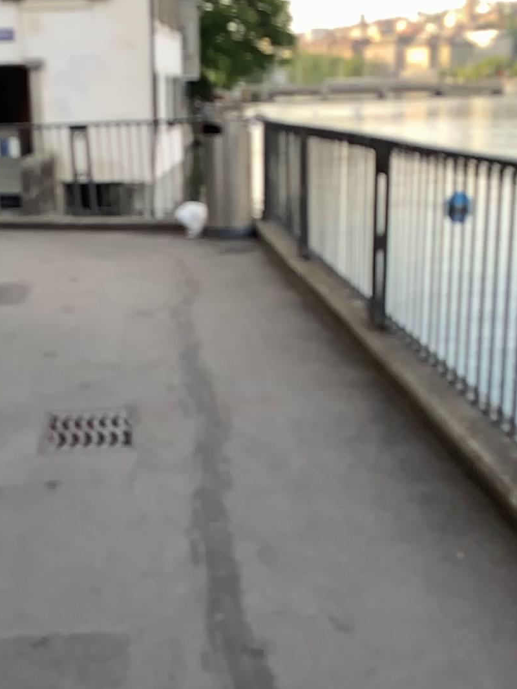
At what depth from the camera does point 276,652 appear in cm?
259

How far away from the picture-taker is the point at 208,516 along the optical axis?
11.2ft

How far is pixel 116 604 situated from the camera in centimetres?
285

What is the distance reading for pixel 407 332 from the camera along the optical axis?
4945mm

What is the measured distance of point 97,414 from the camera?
4.57 meters

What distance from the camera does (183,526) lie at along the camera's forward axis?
335 centimetres

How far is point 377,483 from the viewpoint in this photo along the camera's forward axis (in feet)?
12.2

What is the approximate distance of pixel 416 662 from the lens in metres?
2.54

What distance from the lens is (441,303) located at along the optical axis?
14.4 ft
